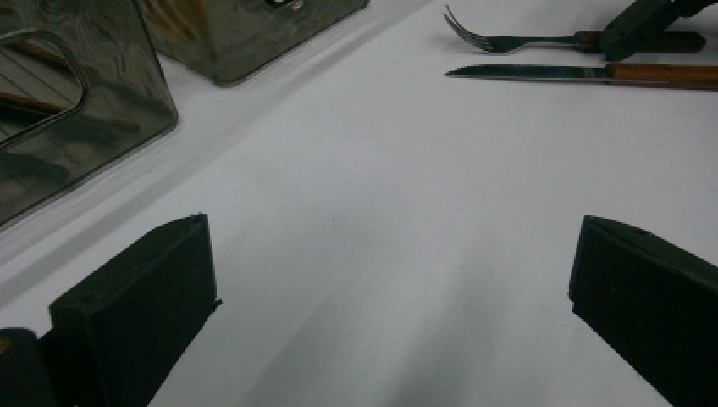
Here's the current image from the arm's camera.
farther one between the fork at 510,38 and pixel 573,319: The fork at 510,38
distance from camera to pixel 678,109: 22.6 centimeters
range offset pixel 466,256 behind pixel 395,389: 3.2 centimeters
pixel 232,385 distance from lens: 11.7 centimeters
